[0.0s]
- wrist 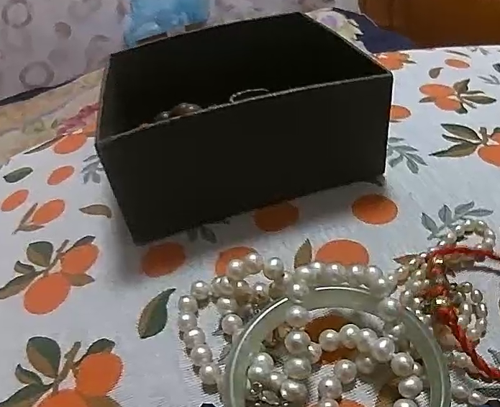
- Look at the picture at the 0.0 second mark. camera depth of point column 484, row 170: 0.22 meters
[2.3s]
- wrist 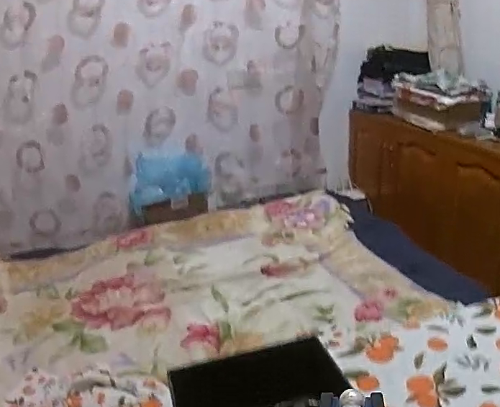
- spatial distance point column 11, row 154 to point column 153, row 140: 0.69 meters
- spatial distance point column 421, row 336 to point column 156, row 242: 1.08 meters
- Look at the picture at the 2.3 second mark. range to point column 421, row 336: 0.42 meters
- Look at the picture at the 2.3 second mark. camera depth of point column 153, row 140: 2.09 meters
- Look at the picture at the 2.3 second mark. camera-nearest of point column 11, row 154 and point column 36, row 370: point column 36, row 370
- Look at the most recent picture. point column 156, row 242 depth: 1.39 meters
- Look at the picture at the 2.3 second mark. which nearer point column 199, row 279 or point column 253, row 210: point column 199, row 279
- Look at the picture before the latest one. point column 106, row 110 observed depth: 0.21 meters
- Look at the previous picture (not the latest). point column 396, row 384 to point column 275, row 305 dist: 0.05 meters
